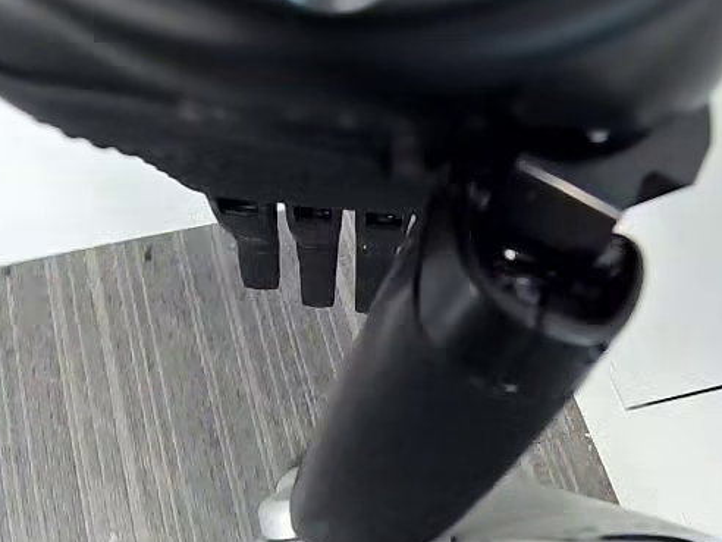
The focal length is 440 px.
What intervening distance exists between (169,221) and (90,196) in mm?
106

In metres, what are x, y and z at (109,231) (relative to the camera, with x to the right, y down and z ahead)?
(-0.356, -0.053, 0.677)

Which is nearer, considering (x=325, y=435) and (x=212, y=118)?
(x=212, y=118)

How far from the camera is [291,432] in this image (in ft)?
1.97

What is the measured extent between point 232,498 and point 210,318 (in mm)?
250

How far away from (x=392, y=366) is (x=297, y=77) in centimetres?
3.6

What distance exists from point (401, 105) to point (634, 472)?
2.142 ft

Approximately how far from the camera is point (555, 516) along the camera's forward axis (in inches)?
4.36

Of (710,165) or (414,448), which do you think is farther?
(710,165)

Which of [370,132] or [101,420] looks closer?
[370,132]

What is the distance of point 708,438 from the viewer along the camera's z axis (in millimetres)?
405

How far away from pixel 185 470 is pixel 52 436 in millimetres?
176

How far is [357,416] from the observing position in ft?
0.22

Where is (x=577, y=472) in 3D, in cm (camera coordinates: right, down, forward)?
(30.3, 28.2, 58.4)

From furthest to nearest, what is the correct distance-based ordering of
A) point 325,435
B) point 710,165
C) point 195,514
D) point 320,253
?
point 195,514
point 710,165
point 320,253
point 325,435

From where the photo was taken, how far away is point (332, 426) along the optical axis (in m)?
0.08

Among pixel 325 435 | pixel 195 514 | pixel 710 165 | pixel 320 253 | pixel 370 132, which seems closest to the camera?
pixel 370 132

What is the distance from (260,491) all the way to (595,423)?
0.47 metres

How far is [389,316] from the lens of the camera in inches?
2.36

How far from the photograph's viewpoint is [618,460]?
55.8cm

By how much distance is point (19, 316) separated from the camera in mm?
656

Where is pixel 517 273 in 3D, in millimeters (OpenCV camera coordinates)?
(19, 0, 53)

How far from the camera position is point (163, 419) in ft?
1.98
